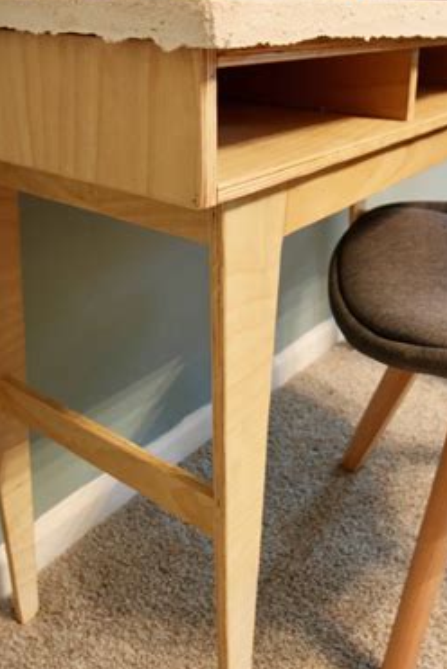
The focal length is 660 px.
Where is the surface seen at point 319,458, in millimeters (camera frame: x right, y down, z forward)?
(180, 223, 1253)

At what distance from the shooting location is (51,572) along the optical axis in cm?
105

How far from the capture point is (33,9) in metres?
0.44

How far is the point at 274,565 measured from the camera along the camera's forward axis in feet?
3.43

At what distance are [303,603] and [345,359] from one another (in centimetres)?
68

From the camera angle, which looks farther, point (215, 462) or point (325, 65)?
point (325, 65)

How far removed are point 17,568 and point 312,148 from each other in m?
0.68

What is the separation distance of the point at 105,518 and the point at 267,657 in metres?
0.35

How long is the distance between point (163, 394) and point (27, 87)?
73 centimetres

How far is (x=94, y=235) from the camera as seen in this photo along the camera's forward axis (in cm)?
93

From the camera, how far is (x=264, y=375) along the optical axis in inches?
22.2

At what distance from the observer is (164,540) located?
3.58 ft

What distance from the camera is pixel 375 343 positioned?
66 cm

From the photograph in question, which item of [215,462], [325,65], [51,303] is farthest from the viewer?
[51,303]

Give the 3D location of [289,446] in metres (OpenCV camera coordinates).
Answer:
(0.13, 0.20, 1.29)

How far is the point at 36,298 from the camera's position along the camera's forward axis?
2.94ft

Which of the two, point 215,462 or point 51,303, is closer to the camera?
point 215,462

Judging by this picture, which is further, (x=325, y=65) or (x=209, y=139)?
(x=325, y=65)

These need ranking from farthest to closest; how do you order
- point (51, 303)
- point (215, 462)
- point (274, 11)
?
point (51, 303)
point (215, 462)
point (274, 11)

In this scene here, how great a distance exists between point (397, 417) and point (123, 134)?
1.05 metres

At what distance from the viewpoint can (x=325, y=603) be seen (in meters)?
0.98

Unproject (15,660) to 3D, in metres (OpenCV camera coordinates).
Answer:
(-0.26, 0.40, 0.92)

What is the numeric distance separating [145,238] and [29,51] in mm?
531
